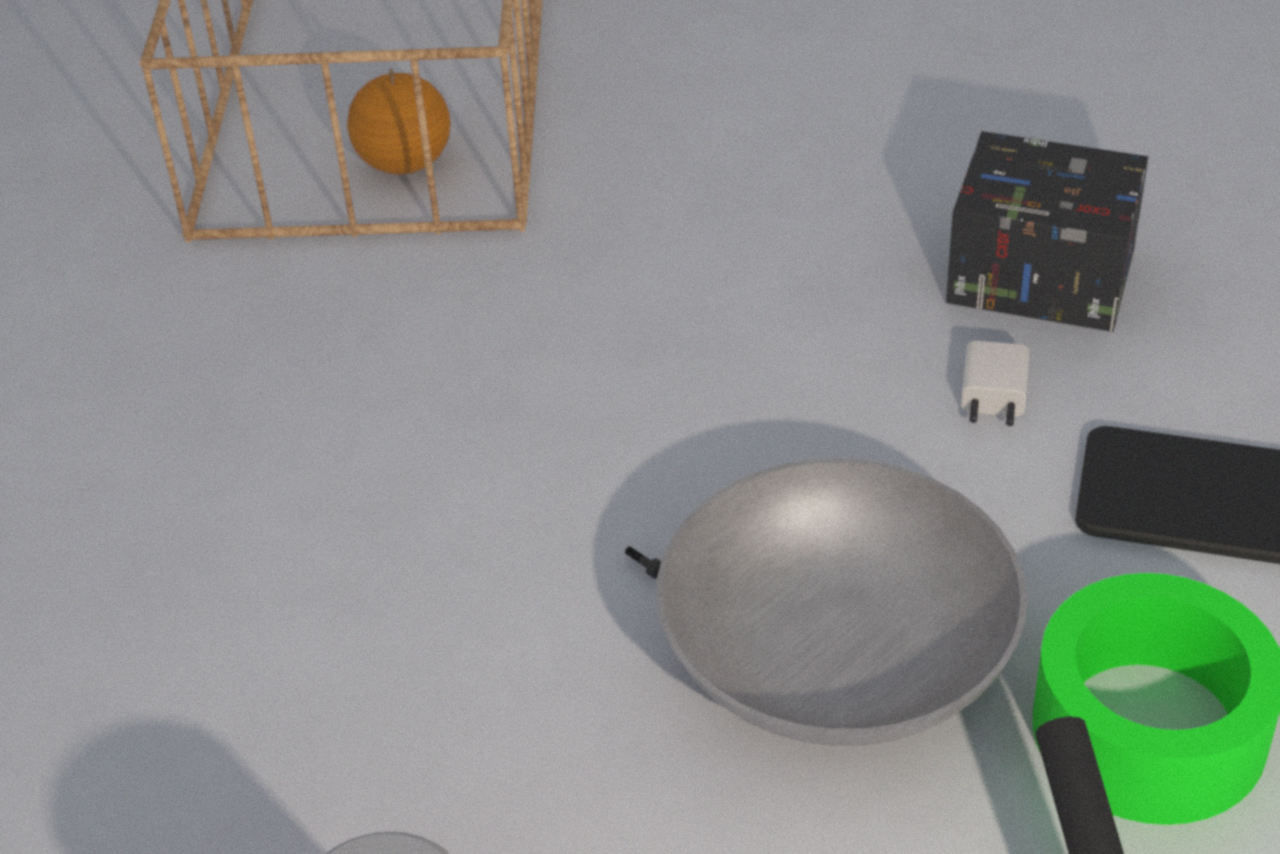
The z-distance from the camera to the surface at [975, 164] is forty-six inches.
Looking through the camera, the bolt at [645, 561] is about forty-one inches away.
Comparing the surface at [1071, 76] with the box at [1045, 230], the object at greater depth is the surface at [1071, 76].
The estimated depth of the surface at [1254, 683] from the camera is thirty-six inches.
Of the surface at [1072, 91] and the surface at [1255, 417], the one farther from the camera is the surface at [1072, 91].
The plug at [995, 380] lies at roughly forty-three inches from the camera.
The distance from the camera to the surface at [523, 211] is forty-nine inches.
